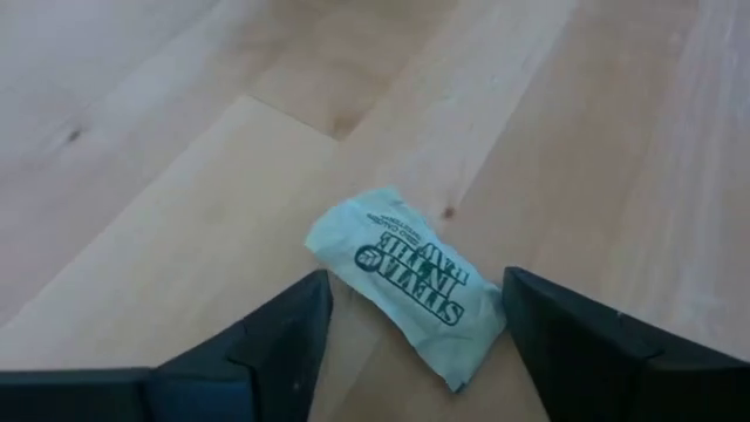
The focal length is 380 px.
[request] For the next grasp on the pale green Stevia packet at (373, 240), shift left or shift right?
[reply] left
